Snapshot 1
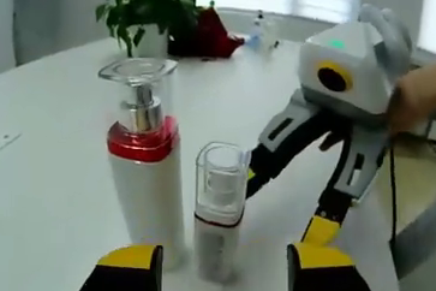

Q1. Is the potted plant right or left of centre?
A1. left

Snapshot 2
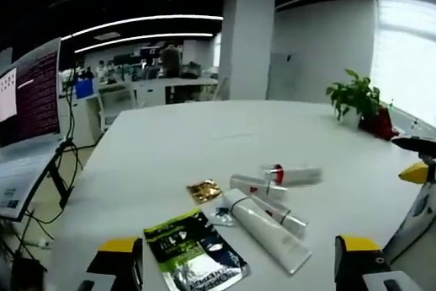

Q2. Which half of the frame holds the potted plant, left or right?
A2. right

